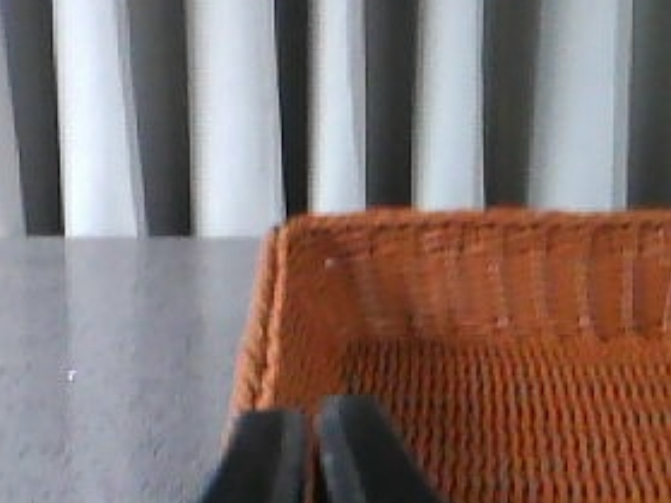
Less than 12 inches from the camera: is that where the surface at (402, 282) is?
Options: No | Yes
=> No
How far from the camera would you say the surface at (42, 246) is?
Options: 6 inches | 30 inches | 10 inches | 18 inches
=> 30 inches
Calculate the distance from the surface at (42, 246) to the surface at (402, 282).
Options: 3 inches | 6 inches | 12 inches | 22 inches
=> 12 inches
The surface at (354, 436) closer than the surface at (196, 46)?
Options: Yes | No
=> Yes
distance camera the surface at (667, 42)
Options: 31 inches | 4 inches | 8 inches | 15 inches
=> 31 inches
